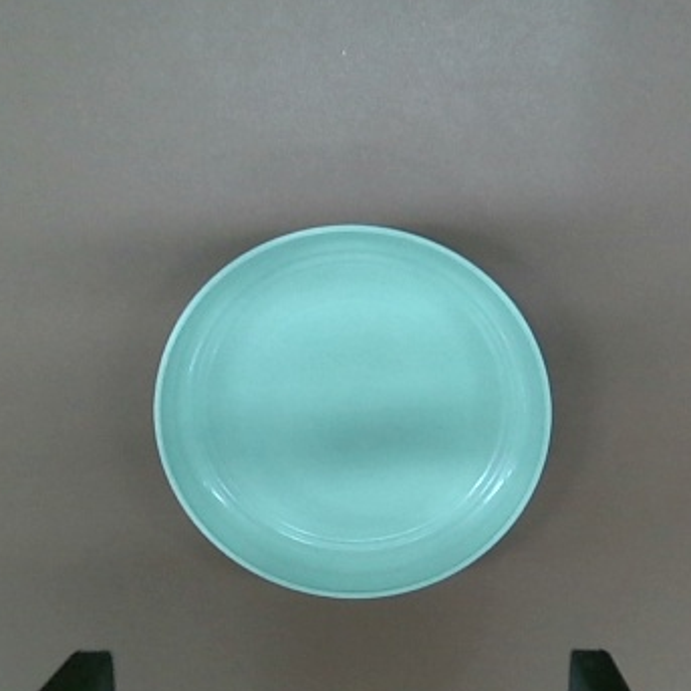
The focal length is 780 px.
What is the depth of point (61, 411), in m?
0.41
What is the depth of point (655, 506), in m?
0.43
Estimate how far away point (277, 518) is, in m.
0.42
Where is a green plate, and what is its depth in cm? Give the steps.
Pixel: (353, 405)
Endpoints: (156, 411), (550, 411)
Size in the image = 550 - 156 = 394 px
Actual size ≈ 19.6 cm
Distance = focal length · actual size / size in the image = 780 · 19.6 / 394 = 38.8 cm
